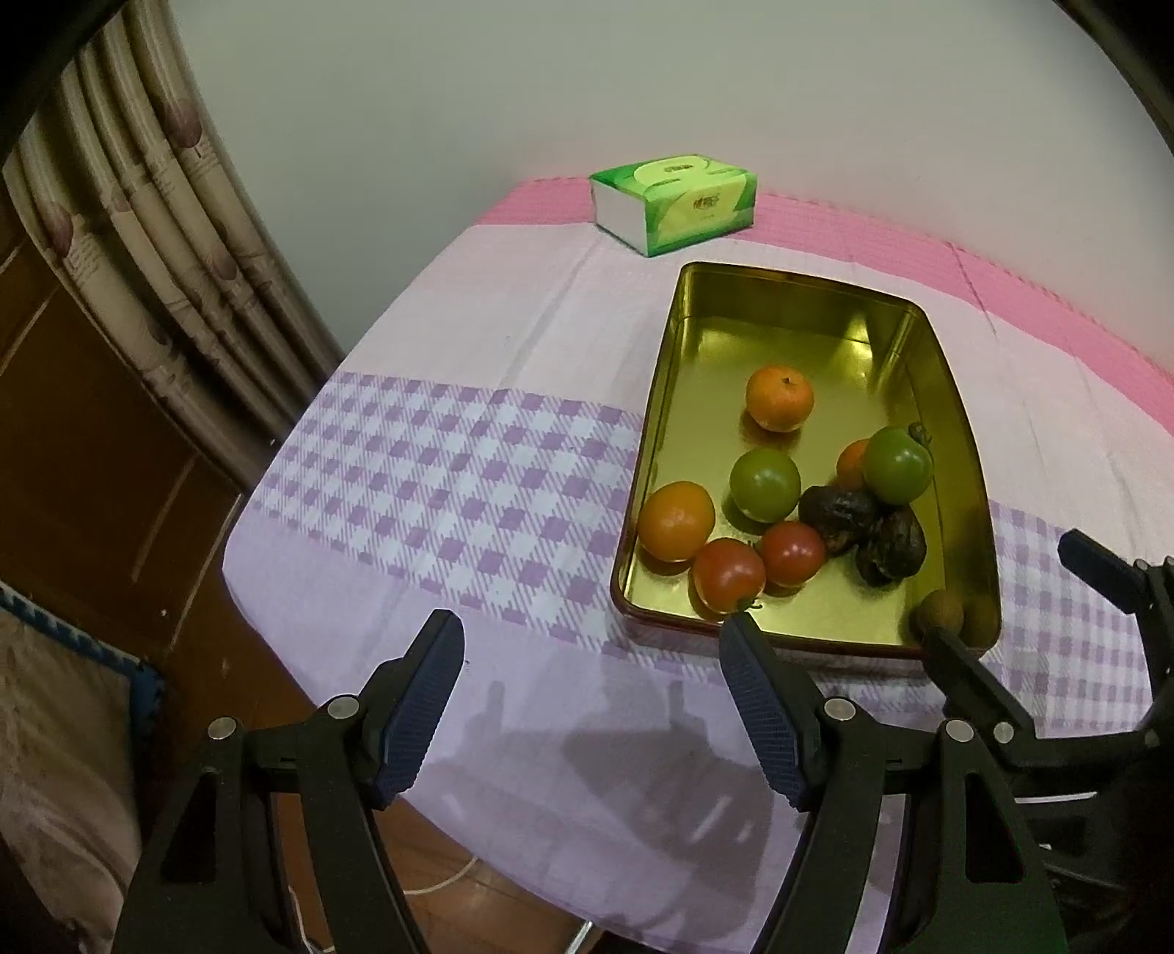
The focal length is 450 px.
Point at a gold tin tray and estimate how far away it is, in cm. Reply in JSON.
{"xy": [870, 356], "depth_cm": 26.5}
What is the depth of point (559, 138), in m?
0.44
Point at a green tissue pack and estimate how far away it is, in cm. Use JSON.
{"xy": [670, 203], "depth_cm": 31.7}
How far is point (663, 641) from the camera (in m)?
0.20
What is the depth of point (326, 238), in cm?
68.1
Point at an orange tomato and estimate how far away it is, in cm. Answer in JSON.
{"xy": [674, 525], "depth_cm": 19.3}
